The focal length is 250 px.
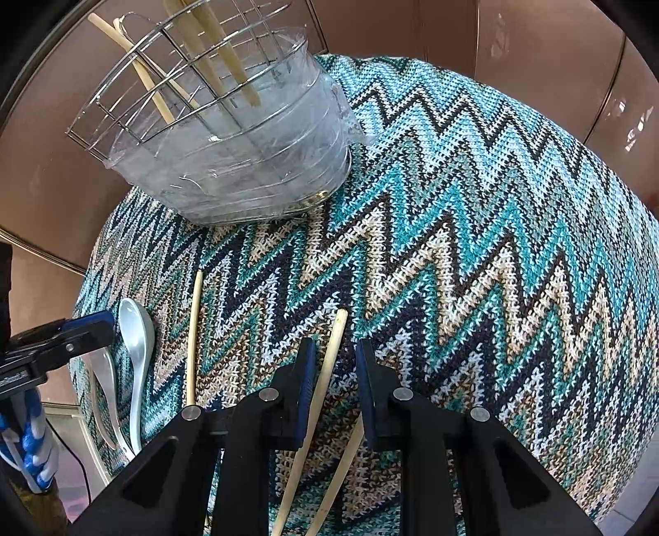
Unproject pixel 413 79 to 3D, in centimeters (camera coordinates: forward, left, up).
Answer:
(17.2, -7.2, 18.6)

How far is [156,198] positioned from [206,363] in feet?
0.371

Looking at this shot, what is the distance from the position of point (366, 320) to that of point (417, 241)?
0.164ft

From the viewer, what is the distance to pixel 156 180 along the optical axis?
0.360 ft

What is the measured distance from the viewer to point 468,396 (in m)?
0.102

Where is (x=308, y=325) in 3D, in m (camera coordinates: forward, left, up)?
(0.131, 0.014, -0.023)

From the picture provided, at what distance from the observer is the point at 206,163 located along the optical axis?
3.90 inches

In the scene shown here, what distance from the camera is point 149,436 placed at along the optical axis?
133 millimetres

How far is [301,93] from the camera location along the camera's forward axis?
0.084 m

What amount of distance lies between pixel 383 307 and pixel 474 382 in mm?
60

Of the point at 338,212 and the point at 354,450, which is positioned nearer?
the point at 354,450

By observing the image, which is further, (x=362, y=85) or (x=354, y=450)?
(x=362, y=85)

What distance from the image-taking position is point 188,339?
0.487 feet

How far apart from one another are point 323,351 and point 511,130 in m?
0.210

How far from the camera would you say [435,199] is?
0.445 feet

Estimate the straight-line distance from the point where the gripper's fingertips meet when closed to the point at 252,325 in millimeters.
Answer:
51

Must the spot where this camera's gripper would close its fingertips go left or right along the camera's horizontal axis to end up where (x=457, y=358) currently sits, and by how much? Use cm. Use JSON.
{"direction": "right", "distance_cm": 5.8}

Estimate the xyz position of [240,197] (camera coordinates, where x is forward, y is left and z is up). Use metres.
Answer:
(0.129, 0.053, 0.046)

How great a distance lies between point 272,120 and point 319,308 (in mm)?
94

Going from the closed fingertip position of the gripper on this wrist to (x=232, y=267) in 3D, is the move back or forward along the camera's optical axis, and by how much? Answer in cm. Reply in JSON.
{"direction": "forward", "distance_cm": 2.5}

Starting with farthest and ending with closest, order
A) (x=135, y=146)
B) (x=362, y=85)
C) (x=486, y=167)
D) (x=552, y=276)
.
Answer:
(x=362, y=85) > (x=486, y=167) > (x=552, y=276) > (x=135, y=146)

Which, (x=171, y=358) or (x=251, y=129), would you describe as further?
(x=171, y=358)

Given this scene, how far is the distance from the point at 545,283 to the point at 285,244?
15.6 centimetres

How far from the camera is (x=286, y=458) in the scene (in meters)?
0.112

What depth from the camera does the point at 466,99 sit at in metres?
0.152

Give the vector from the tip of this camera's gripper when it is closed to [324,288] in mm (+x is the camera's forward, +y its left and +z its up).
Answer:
(6, 7, 32)

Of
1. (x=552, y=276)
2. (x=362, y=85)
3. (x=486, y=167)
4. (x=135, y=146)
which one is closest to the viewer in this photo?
(x=135, y=146)
